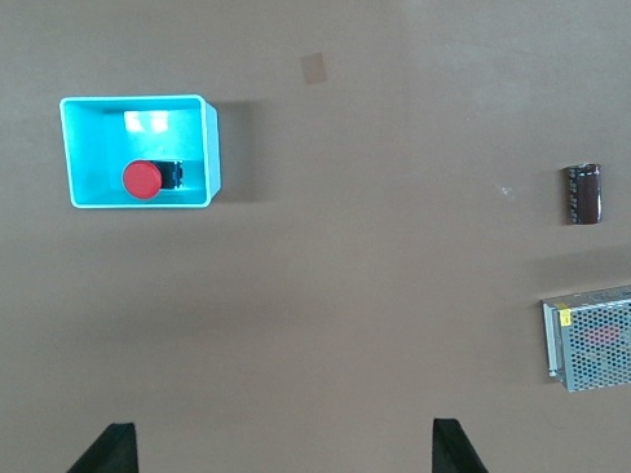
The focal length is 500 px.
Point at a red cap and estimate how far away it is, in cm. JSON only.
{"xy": [141, 176], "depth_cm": 49.0}
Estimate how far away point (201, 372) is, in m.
0.615
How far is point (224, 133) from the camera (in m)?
0.550
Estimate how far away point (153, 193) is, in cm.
49.4
